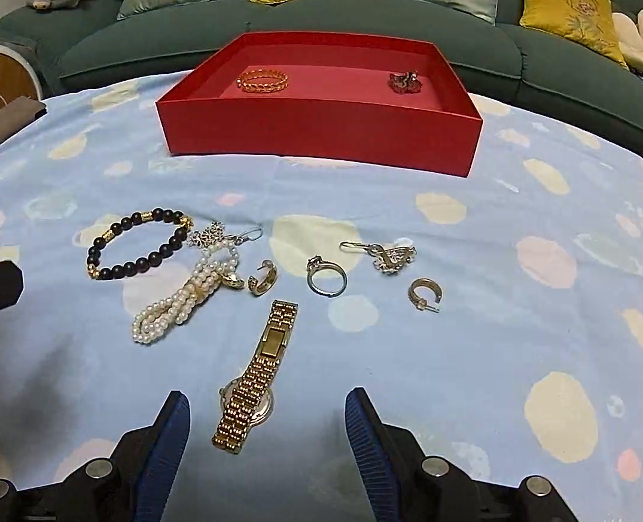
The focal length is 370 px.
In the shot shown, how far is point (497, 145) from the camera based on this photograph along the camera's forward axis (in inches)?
11.91

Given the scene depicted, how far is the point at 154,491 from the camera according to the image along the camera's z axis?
67 mm

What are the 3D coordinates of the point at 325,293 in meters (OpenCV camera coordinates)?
(0.002, 0.016, 0.185)

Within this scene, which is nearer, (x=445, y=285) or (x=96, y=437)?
(x=96, y=437)

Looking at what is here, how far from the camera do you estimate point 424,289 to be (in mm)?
188

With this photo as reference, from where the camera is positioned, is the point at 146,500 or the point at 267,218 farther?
the point at 267,218

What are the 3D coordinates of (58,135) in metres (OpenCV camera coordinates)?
(-0.304, -0.162, 0.339)

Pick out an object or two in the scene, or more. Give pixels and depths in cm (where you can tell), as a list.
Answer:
- red tray (319, 142): 25.8 cm
- table (564, 342): 16.5 cm
- gold bracelet (262, 79)

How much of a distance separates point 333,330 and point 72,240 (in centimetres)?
18.8

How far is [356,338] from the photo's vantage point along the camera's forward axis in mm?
167

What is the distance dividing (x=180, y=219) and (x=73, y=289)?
0.265 feet

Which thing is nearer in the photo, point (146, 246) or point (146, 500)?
point (146, 500)

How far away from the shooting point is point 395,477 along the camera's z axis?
0.07 meters

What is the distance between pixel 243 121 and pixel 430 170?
0.14m

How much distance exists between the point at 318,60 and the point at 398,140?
0.25 m

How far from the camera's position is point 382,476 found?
2.99 inches

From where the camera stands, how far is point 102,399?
0.456 ft

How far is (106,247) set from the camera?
0.21 m
